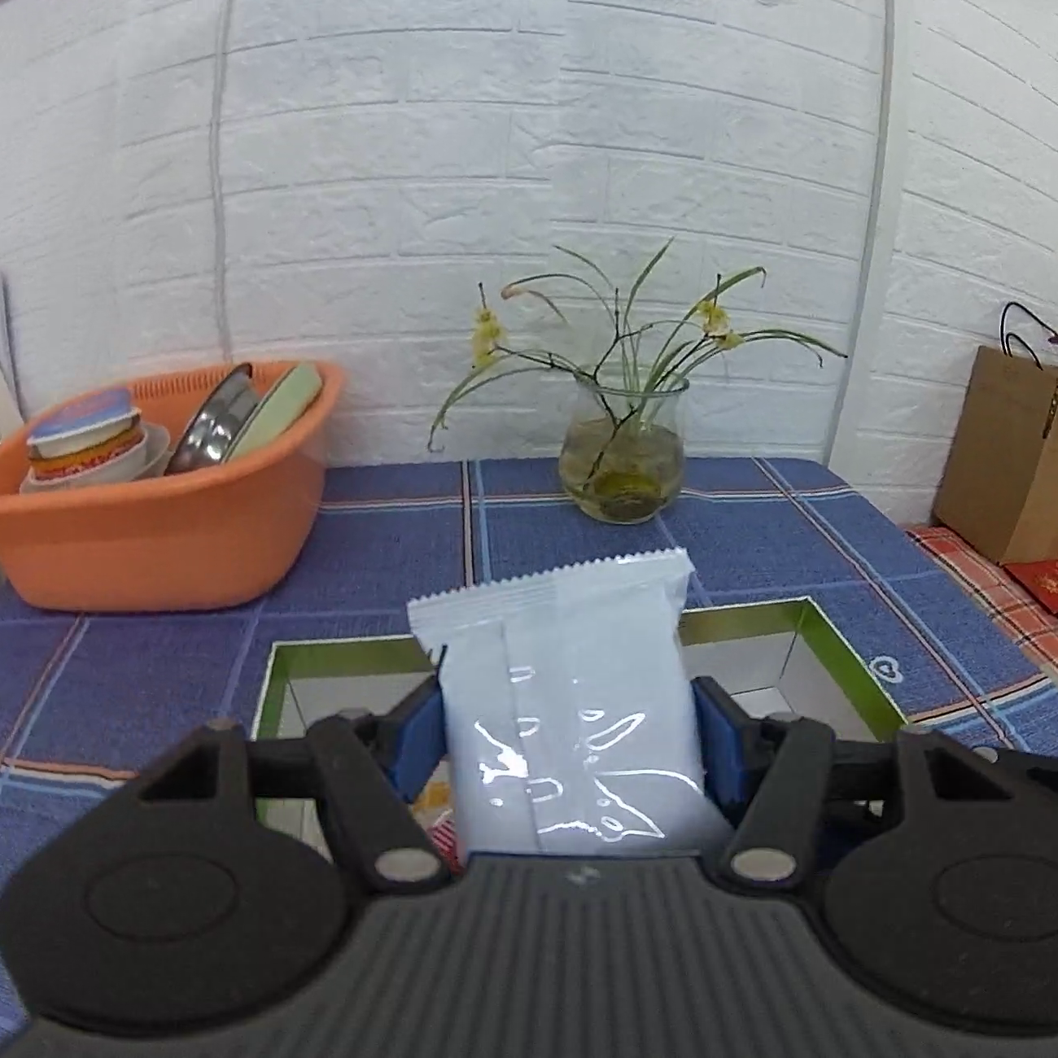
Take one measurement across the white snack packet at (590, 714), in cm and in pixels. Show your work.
Physical size ≈ 5.6 cm
Edges: (446, 737), (692, 699)
Size in the image = √((692 − 446)² + (737 − 699)²) = 249 px
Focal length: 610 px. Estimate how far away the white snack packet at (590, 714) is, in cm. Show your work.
Distance from the camera = focal length × physical size / size in the image = 610 × 5.6 / 249 = 13.7 cm
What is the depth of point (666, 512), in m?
0.553
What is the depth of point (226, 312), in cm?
48.4
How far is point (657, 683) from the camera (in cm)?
13.4
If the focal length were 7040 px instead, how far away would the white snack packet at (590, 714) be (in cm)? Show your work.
Distance from the camera = focal length × physical size / size in the image = 7040 × 5.6 / 249 = 158.3 cm
